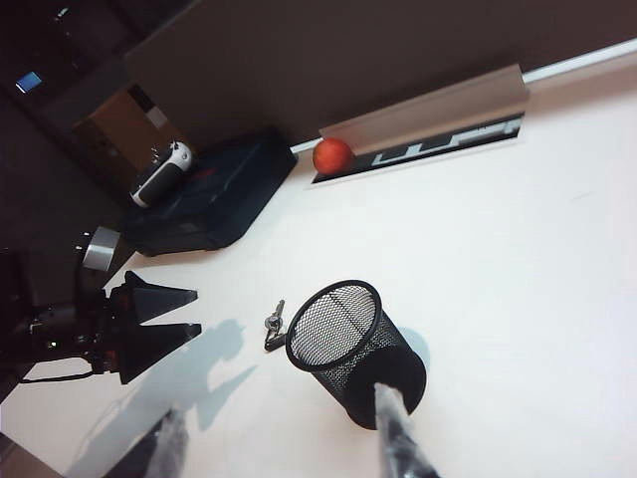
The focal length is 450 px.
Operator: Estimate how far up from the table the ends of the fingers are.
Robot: ~266mm
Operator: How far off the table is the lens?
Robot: ~334mm
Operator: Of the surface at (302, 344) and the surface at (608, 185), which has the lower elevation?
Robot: The surface at (608, 185)
